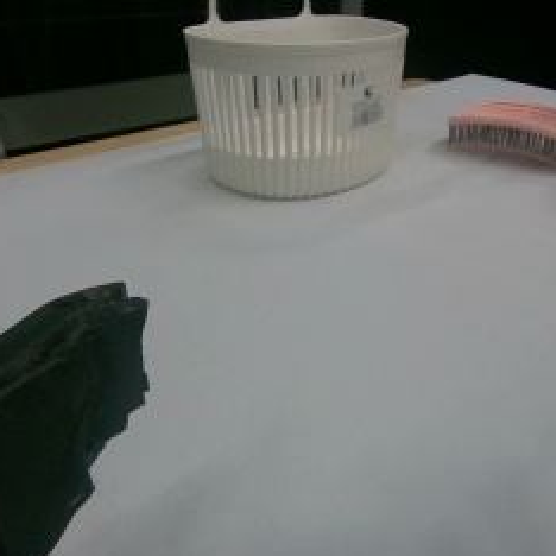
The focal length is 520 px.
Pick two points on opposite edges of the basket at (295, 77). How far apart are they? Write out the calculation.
Real size ≈ 13.5 cm
Edges: (198, 99), (395, 99)
Size in pixels = 395 − 198 = 197 px
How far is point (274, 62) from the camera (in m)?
0.305
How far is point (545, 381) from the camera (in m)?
0.216
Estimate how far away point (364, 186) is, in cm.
38.6
